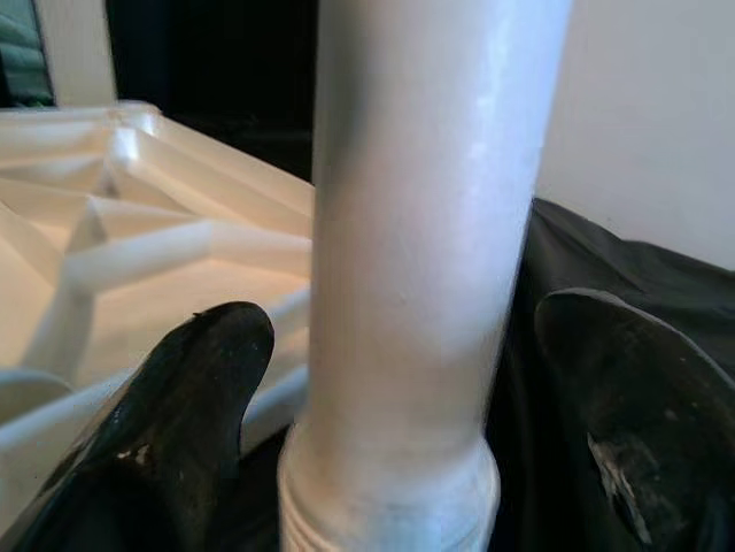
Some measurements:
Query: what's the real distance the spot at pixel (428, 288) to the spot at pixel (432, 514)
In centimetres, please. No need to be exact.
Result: 5 centimetres.
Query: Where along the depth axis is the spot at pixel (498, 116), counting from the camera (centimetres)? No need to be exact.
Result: 7 centimetres.
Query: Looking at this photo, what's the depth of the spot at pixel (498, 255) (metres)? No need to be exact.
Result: 0.08 metres.
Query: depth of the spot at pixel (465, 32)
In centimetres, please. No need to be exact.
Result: 7 centimetres.
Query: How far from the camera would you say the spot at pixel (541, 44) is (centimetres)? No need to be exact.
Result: 7 centimetres.
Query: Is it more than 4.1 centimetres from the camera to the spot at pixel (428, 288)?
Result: Yes.
